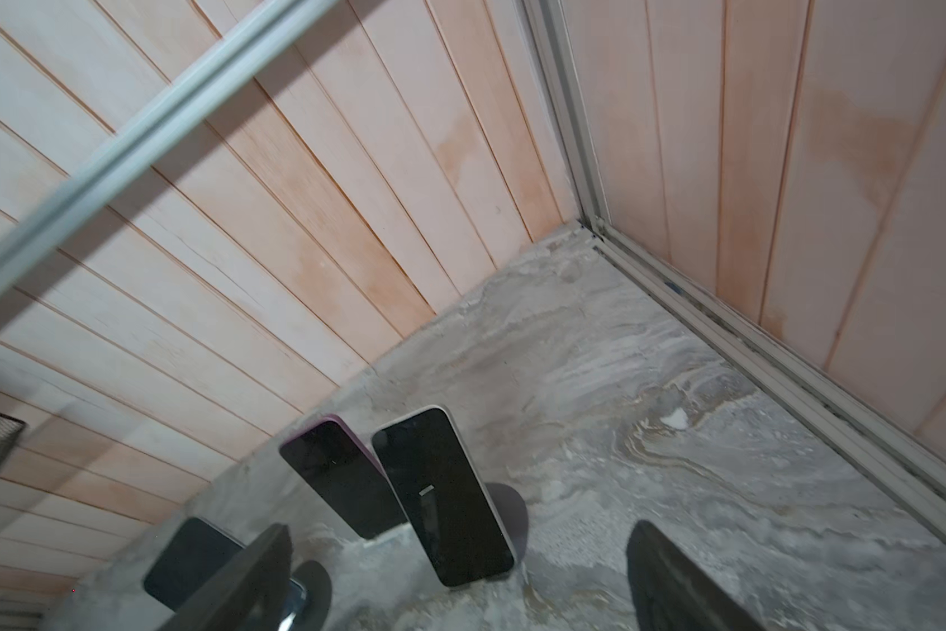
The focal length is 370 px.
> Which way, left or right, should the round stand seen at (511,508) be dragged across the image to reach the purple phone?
Left.
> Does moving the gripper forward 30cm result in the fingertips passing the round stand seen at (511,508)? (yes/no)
Yes.
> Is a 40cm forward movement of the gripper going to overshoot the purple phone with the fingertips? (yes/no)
Yes.
